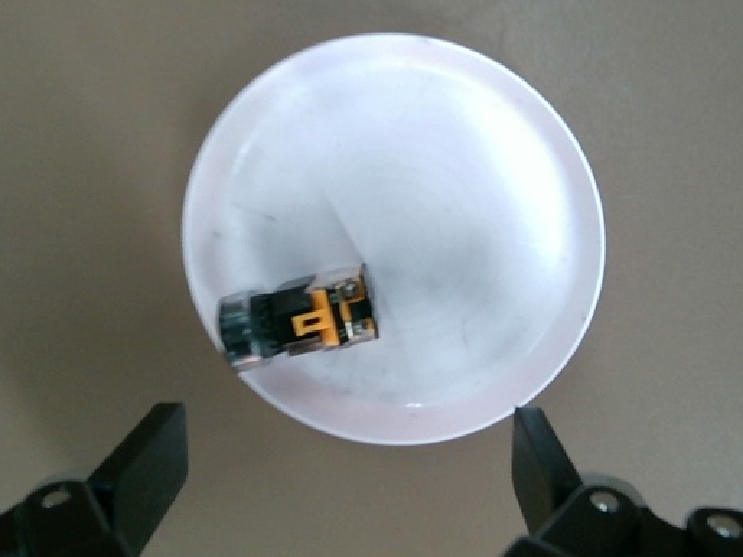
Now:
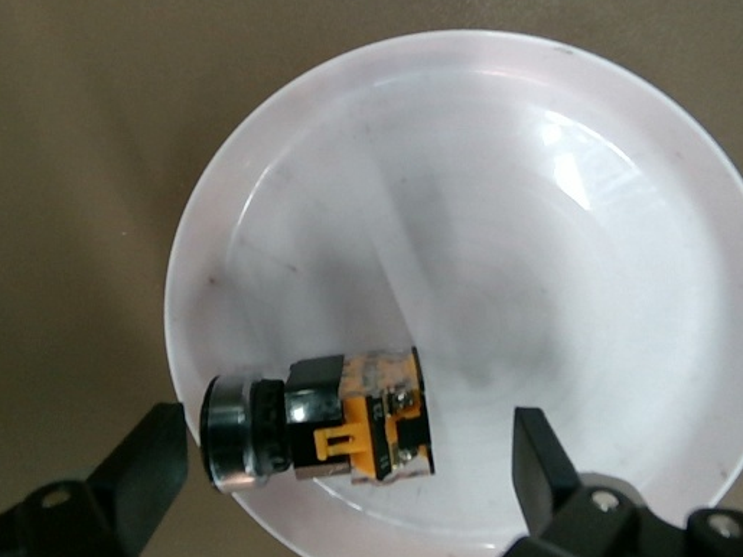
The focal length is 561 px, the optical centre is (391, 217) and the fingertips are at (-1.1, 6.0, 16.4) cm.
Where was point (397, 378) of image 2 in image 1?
[347, 278]
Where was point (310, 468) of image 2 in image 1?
[295, 344]
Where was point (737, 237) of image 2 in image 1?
[566, 153]
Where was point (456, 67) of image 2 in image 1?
[361, 60]
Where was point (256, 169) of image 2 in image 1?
[235, 150]
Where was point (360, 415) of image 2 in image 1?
[323, 303]
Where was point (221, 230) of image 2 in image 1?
[217, 197]
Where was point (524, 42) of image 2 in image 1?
[399, 38]
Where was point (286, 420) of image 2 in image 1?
[274, 314]
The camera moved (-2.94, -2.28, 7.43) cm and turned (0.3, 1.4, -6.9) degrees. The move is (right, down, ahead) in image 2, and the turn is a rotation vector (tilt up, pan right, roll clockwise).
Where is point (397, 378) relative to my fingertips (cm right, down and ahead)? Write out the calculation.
In image 1: (347, 278)
Lens distortion: small
Corrected for the turn = (347, 278) rotated by (-0.3, -1.4, 6.9) degrees = (326, 275)
Parallax in y = 275 − 378 = -103 px
Pixels from centre = 275 − 217 = 58 px
Depth = (focal length × move down − pixels from centre × move ahead) / parallax = (561 × (-2.28) − 58 × 7.43) / (-103) = (-1279.08 − 430.94) / (-103) = -1710.02 / (-103) = 16.6 cm
Right of the camera = (x − centre x) × depth / focal length = (397 − 391) × 16.6 / 561 = 0.2 cm
Down from the camera = (y − centre y) × depth / focal length = (378 − 217) × 16.6 / 561 = 4.8 cm
Offset = (right, down, depth) − fingertips = (0.2, 4.8, 16.6) − (-1.1, 6.0, 16.4) = (1.3, -1.2, 0.2) cm
Between the fingers? maybe
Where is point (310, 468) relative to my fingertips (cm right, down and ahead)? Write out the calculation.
In image 1: (295, 344)
Lens distortion: small
Corrected for the turn = (295, 344) rotated by (-0.3, -1.4, 6.9) degrees = (266, 334)
Parallax in y = 334 − 468 = -134 px
Pixels from centre = 334 − 217 = 117 px
Depth = (focal length × move down − pixels from centre × move ahead) / parallax = (561 × (-2.28) − 117 × 7.43) / (-134) = (-1279.08 − 869.31) / (-134) = -2148.39 / (-134) = 16.0 cm
Right of the camera = (x − centre x) × depth / focal length = (310 − 391) × 16.0 / 561 = -2.3 cm
Down from the camera = (y − centre y) × depth / focal length = (468 − 217) × 16.0 / 561 = 7.2 cm
Offset = (right, down, depth) − fingertips = (-2.3, 7.2, 16.0) − (-1.1, 6.0, 16.4) = (-1.2, 1.2, -0.4) cm
Between the fingers? maybe
